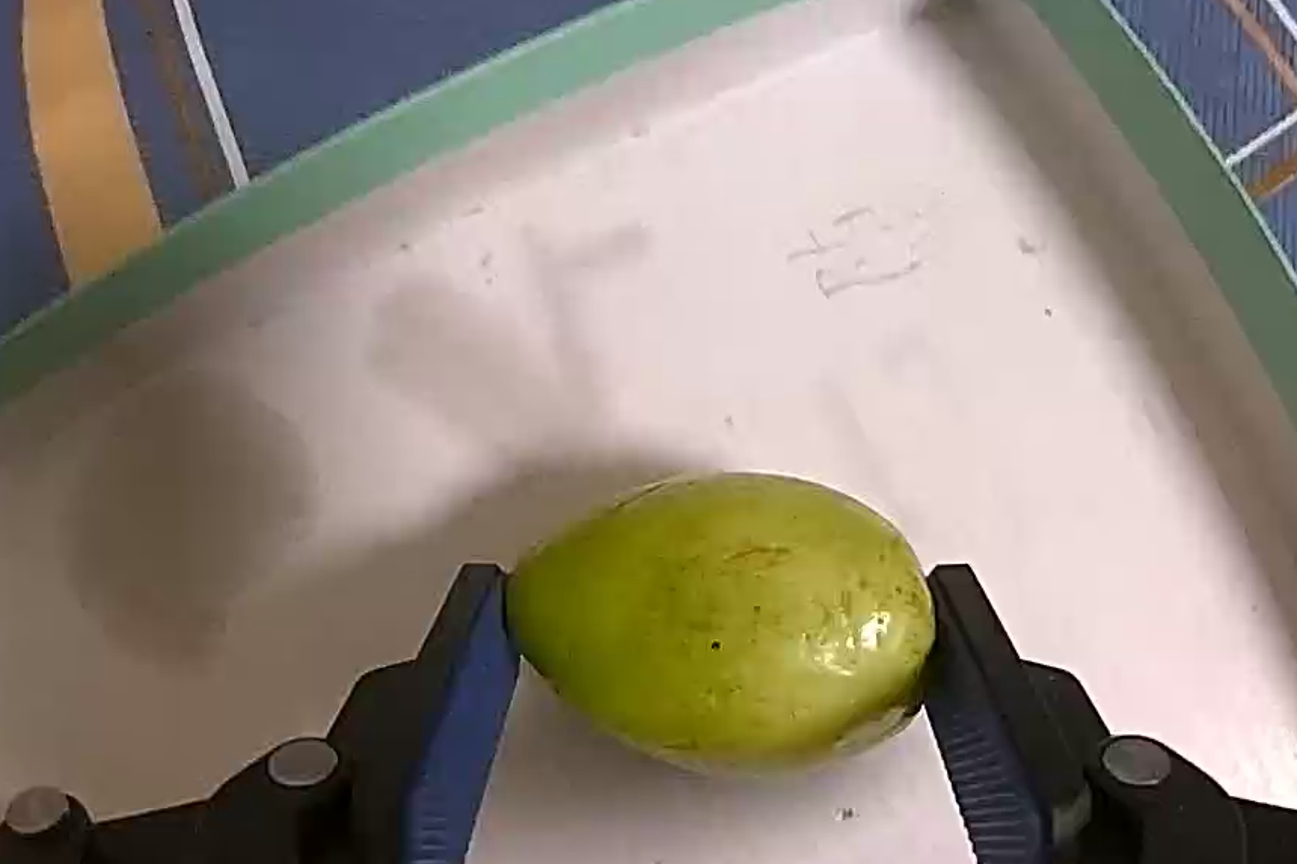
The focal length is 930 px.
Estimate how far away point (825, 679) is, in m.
0.095
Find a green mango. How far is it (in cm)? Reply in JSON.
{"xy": [724, 621], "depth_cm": 9.6}
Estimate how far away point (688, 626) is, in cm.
9.6
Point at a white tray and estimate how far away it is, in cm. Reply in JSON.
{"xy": [866, 207], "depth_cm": 14.9}
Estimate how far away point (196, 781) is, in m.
0.129
